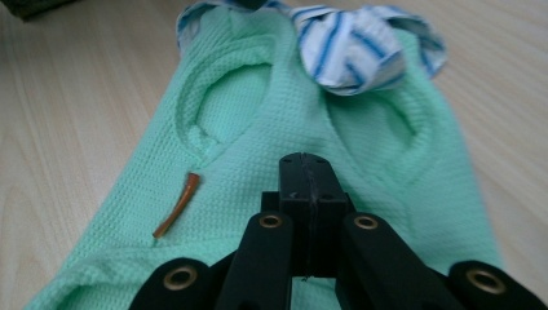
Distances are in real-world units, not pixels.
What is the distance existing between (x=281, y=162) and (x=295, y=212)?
0.024 metres

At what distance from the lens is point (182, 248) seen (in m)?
0.101

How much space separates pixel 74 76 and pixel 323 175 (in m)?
0.192

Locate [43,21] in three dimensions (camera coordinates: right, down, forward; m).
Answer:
(-0.185, -0.108, 0.225)

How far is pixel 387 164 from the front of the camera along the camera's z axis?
0.133 m

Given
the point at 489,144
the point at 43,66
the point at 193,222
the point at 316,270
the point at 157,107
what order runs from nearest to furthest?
1. the point at 316,270
2. the point at 193,222
3. the point at 489,144
4. the point at 157,107
5. the point at 43,66

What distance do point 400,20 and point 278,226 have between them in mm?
132

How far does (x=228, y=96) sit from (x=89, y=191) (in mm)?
88

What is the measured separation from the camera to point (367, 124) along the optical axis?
143mm

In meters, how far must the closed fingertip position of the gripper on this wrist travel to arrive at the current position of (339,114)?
0.048

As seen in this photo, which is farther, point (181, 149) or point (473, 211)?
point (181, 149)

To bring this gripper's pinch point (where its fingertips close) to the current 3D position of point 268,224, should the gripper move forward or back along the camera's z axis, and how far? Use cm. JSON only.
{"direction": "back", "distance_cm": 4.2}

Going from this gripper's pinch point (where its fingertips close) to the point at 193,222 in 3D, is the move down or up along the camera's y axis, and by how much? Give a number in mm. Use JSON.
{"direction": "down", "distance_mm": 19}

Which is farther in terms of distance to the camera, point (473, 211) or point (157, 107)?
point (157, 107)

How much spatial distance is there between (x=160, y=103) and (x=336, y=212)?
4.70 inches

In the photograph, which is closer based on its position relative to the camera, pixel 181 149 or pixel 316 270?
pixel 316 270

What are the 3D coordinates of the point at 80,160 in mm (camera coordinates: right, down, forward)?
(-107, 3, 155)

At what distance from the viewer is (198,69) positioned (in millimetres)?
153

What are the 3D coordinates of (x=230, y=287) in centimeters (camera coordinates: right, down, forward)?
(-0.8, 2.4, 5.0)

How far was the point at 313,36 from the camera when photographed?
0.430ft

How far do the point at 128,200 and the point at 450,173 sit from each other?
0.151 m

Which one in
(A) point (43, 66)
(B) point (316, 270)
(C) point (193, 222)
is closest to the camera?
(B) point (316, 270)

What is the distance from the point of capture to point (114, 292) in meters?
0.096

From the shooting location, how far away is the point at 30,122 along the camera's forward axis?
0.569 feet

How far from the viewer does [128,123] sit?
164 millimetres

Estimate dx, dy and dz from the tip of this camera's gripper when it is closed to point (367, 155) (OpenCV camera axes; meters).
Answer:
(0.037, -0.006, 0.024)

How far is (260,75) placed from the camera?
6.17 inches
